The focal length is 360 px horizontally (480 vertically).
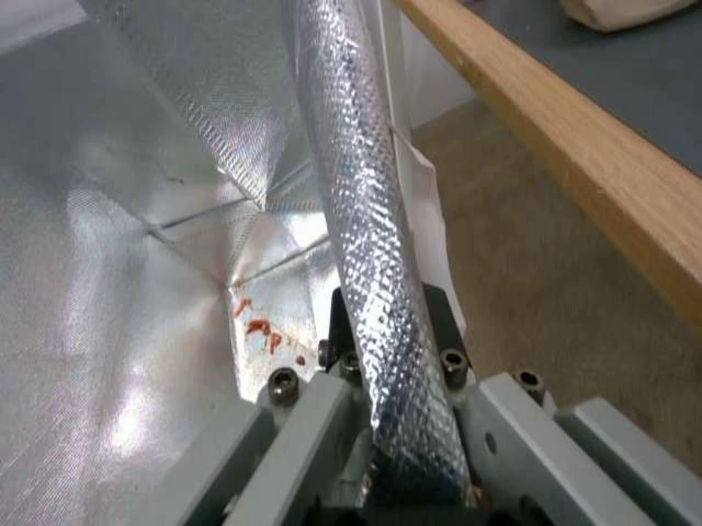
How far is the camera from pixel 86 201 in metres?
0.218

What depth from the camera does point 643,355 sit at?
2.706 feet

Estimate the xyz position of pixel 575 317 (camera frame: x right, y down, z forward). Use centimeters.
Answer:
(58.1, 10.1, 92.0)

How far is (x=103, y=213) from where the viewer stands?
228mm

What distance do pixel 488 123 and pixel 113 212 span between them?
4.724ft

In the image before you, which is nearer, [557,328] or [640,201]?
[640,201]

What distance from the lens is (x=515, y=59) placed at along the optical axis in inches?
11.42

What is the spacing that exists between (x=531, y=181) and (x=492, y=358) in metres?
0.545

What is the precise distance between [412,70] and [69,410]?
1.437 meters

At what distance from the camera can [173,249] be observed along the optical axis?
0.276 meters

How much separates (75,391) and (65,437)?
0.020 metres

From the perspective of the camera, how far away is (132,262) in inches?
9.82

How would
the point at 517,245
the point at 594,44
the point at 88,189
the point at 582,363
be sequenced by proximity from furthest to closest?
1. the point at 517,245
2. the point at 582,363
3. the point at 594,44
4. the point at 88,189

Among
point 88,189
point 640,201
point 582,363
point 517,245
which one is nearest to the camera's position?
point 640,201

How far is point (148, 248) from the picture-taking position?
25.9cm

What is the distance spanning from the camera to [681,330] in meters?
0.827

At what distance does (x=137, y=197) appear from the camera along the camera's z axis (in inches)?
9.30

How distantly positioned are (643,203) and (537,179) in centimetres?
114.4

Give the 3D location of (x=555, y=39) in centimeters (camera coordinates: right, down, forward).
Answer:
(16.5, -13.9, 28.7)

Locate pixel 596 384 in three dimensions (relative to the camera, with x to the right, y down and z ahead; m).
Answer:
(0.568, 0.208, 0.822)

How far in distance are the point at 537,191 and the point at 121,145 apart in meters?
1.233

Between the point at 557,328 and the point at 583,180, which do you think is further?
the point at 557,328

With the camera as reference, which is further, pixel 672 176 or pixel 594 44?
pixel 594 44
